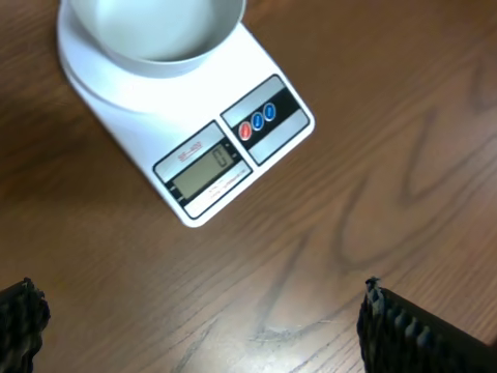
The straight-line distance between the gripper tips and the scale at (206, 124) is 20.2 cm.
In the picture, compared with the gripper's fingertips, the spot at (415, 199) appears higher.
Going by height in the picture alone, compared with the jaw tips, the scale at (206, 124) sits higher.
